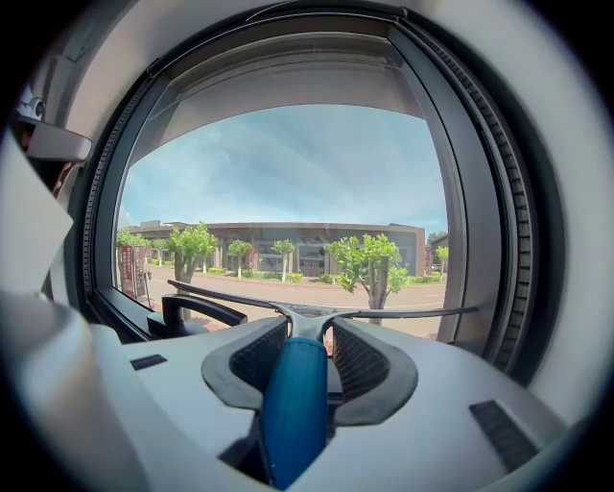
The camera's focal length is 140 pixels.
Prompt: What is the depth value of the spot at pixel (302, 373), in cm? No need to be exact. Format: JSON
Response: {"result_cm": 7}

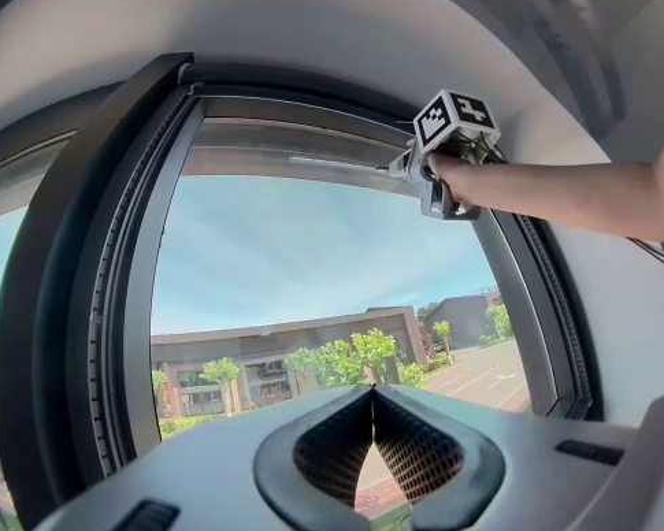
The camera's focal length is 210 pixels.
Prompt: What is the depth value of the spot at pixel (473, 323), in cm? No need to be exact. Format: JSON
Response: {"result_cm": 45}

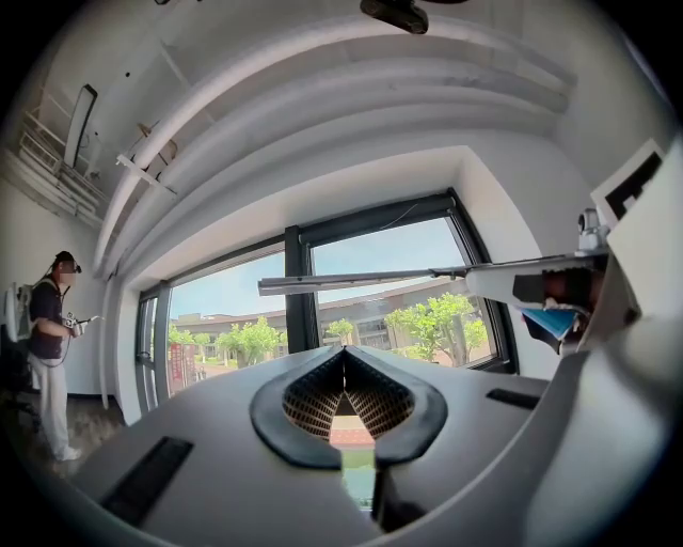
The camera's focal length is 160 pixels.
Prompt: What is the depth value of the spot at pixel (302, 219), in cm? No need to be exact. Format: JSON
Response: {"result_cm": 82}

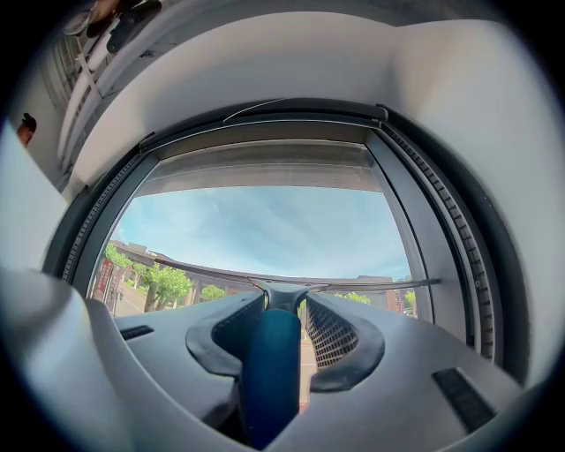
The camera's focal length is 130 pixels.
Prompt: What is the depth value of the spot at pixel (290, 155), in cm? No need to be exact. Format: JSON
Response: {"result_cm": 38}

